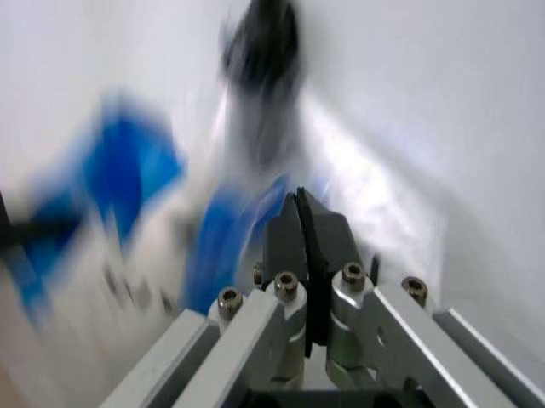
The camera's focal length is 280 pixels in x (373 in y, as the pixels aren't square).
1. Camera-to-point at 237,121 range?
about 265 mm
2. which one closer to camera, the point at 528,46 or the point at 265,355?
the point at 265,355
3. The point at 255,55: less than 100 mm from camera?
no
